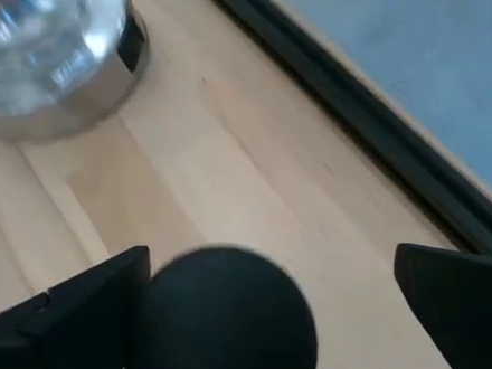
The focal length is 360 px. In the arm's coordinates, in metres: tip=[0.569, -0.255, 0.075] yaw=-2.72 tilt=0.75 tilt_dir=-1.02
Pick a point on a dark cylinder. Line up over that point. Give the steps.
Dark cylinder: at (219, 325)
Spot straight below the gripper: (278, 261)
Error right in the image ~ -0.013 m
Error up in the image ~ -0.019 m
Image right, in the arm's axes = (cos(yaw), sin(yaw)) = (cos(-2.72), sin(-2.72)) = (-0.912, -0.409)
Image up, in the arm's axes = (-sin(yaw), cos(yaw)) = (0.409, -0.912)
Move = error right * image right + error up * image up = -0.013 * (-0.912, -0.409) + (-0.019) * (0.409, -0.912) = (0.004, 0.023) m
New position = tip + move = (0.569, -0.255) + (0.004, 0.023) = (0.573, -0.232) m
Distance to move = sqrt(0.004**2 + 0.023**2) = 0.023 m
Lined up already (within 0.02 m)? 0.023 >= 0.02, so no
